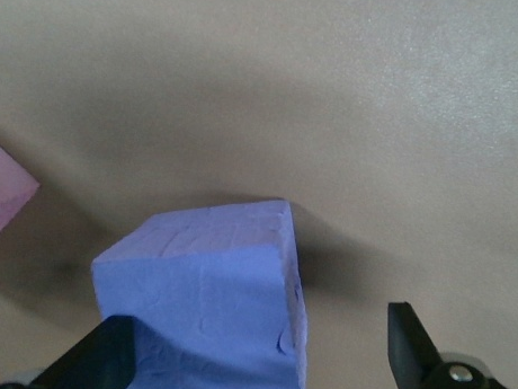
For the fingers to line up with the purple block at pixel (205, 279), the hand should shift 0.6 inches to the left.
